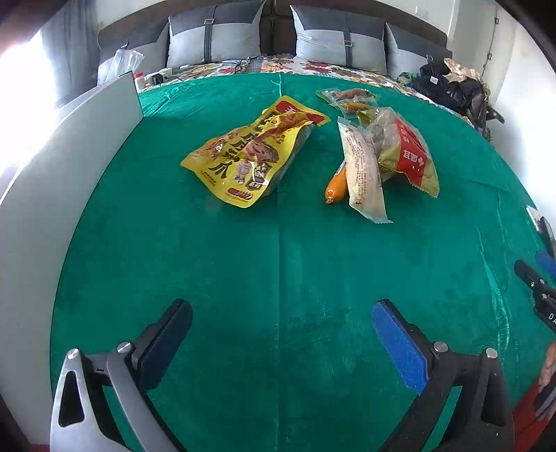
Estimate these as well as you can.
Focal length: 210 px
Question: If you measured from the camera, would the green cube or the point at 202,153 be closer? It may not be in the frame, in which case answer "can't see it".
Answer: can't see it

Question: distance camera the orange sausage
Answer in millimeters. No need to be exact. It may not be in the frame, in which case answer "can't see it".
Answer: 170 mm

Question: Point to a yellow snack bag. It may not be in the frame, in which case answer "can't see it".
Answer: 250,156

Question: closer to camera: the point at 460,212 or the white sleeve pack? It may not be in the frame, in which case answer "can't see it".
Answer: the white sleeve pack

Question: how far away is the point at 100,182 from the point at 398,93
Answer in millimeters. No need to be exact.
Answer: 695 mm

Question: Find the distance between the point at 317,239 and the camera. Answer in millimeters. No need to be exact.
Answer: 158 mm

